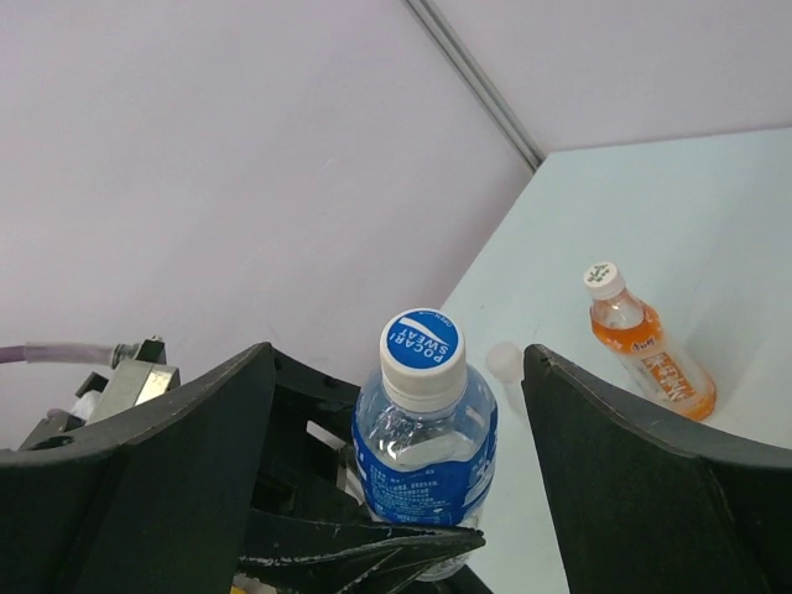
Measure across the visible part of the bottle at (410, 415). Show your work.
True size ≈ 5.7 cm
Edges: (354, 412), (496, 421)
Size in pixels = √((496 - 354)² + (421 - 412)²) = 142 px
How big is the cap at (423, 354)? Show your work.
True size ≈ 3.6 cm
Edges: (423, 308), (423, 412)
Size in pixels = 412 - 308 = 104 px
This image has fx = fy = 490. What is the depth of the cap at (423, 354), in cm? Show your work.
Depth = focal length · true size / size in pixels = 490 · 3.6 / 104 = 17.0 cm
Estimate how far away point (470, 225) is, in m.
1.007
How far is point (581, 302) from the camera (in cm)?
69.7
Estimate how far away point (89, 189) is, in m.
0.678
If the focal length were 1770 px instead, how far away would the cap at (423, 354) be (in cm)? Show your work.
Depth = focal length · true size / size in pixels = 1770 · 3.6 / 104 = 61.3 cm
